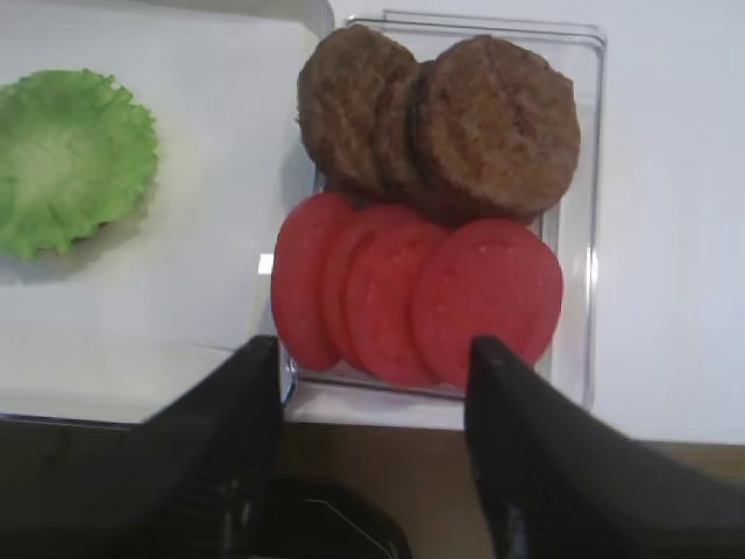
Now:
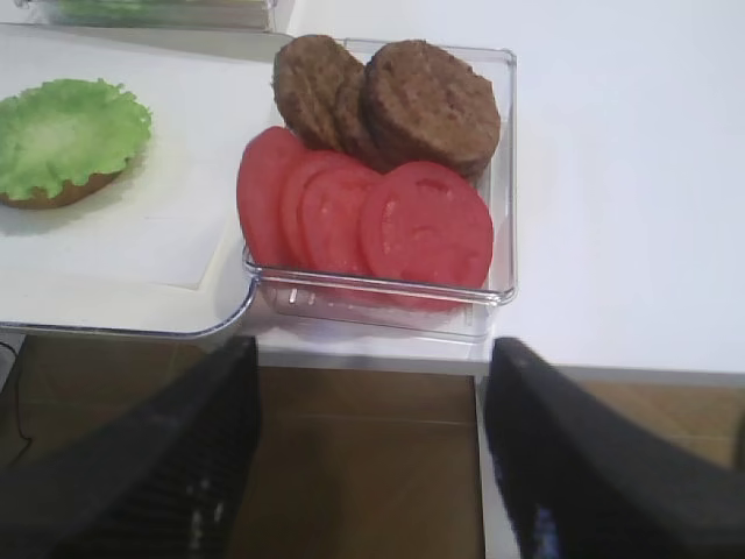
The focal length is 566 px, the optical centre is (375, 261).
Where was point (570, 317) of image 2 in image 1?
[642, 383]
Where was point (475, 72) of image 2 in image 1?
[553, 69]
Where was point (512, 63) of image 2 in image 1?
[601, 49]
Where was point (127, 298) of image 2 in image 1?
[163, 367]
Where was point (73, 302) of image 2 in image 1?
[109, 374]
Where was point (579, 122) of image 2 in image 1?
[671, 105]
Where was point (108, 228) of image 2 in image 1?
[130, 274]
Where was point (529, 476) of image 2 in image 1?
on the gripper
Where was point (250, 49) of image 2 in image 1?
[261, 2]
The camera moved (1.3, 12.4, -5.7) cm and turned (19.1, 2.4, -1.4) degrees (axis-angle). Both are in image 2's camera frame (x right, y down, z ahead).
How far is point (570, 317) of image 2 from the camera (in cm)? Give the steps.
Same point in image 1: (642, 383)
Lens distortion: small
With the camera's turn undone = (642, 383) rotated by (-19.1, -2.4, 1.4) degrees = (643, 607)
Shift in y = 607 - 317 = 290 px
Pixels from centre = 607 - 261 = 346 px
Depth = (focal length × move down - pixels from centre × move ahead) / shift = (566 × 12.4 - 346 × (-5.7)) / 290 = (7018.4 - (-1972.2)) / 290 = 8990.6 / 290 = 31.0 cm
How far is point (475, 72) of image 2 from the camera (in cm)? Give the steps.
Same point in image 1: (553, 69)
Lens distortion: small
With the camera's turn undone = (553, 69) rotated by (-19.1, -2.4, 1.4) degrees = (521, 269)
Shift in y = 269 - 72 = 197 px
Pixels from centre = 269 - 261 = 8 px
Depth = (focal length × move down - pixels from centre × move ahead) / shift = (566 × 12.4 - 8 × (-5.7)) / 197 = (7018.4 - (-45.6)) / 197 = 7064 / 197 = 35.9 cm
